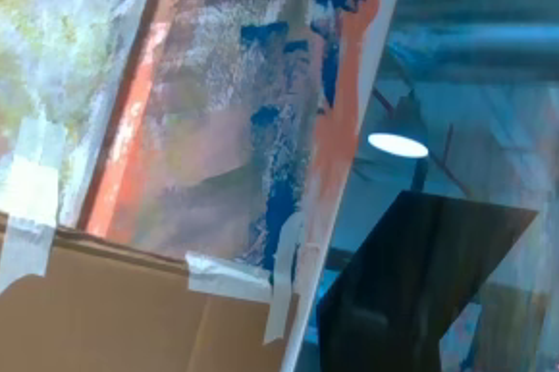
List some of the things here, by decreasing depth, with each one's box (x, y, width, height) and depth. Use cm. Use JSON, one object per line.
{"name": "round ceiling lamp", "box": [368, 93, 62, 65], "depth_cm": 98.0}
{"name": "white tape strip", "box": [264, 212, 41, 131], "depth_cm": 92.6}
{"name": "white tape strip", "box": [185, 252, 87, 51], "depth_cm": 79.4}

